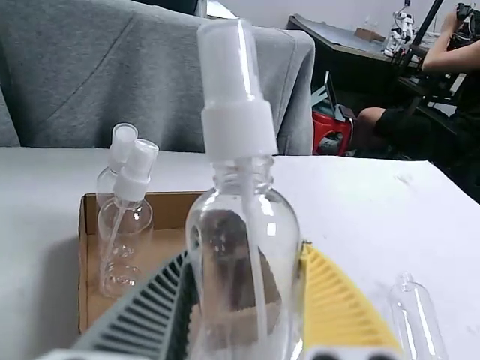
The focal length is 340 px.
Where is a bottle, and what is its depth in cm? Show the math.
Position in the image: (125, 217)
Opposite edges: (98, 216), (152, 220)
Span in pixels = √((152 − 98)² + (220 − 216)²) = 54 px
Actual span ≈ 4.5 cm
Depth = focal length × actual span / span in pixels = 340 × 4.5 / 54 = 28.3 cm
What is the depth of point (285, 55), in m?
0.578
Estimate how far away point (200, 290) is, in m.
0.114
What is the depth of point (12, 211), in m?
0.386
